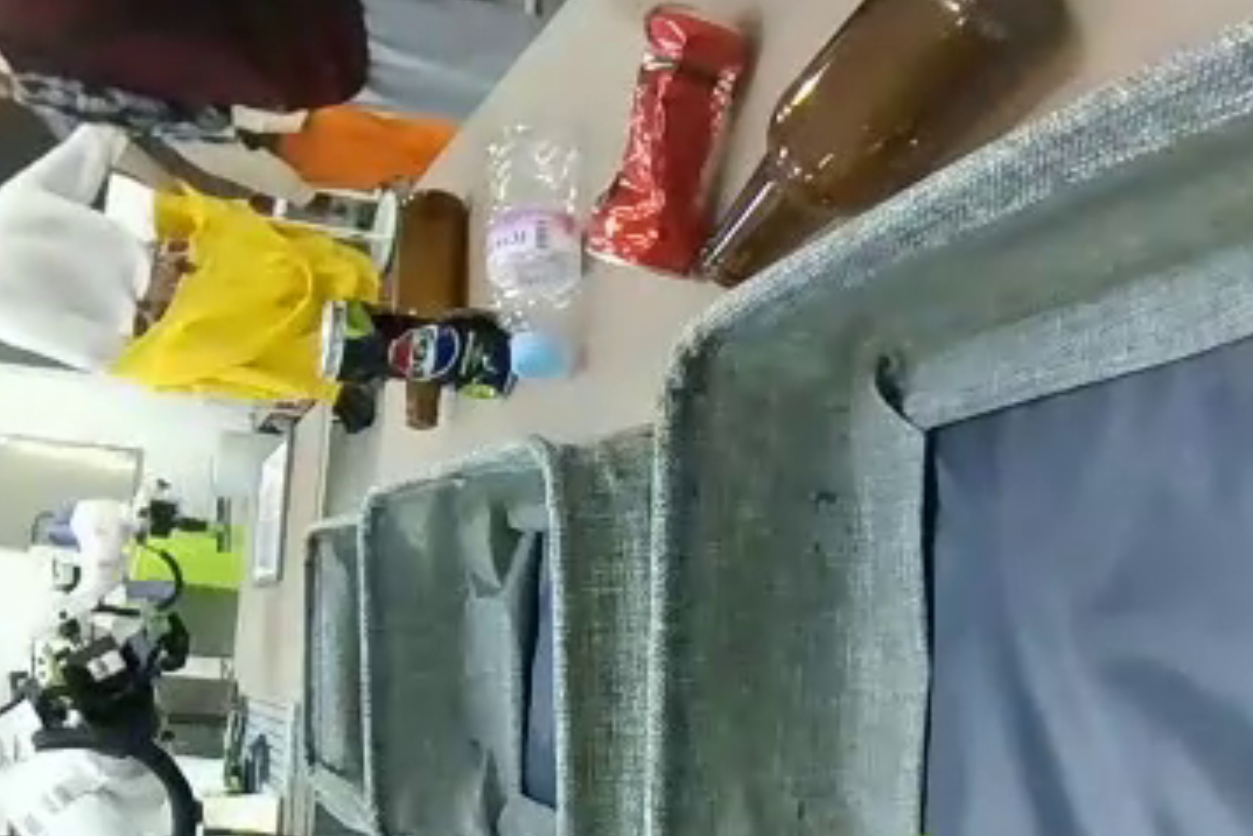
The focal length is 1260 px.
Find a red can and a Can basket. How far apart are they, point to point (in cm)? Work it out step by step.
Red can: pixel (673, 131), depth ≈ 56.0 cm
Can basket: pixel (764, 596), depth ≈ 42.5 cm
Difference in the image plane ≈ 21.1 cm
Depth difference = 56.0 - 42.5 = 13.5 cm
Straight-line distance = √(difference in the image plane² + depth difference²) = √(21.1² + 13.5²) = 25.0 cm
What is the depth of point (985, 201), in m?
0.268
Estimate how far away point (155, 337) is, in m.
2.628
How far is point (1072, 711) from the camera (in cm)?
32.9
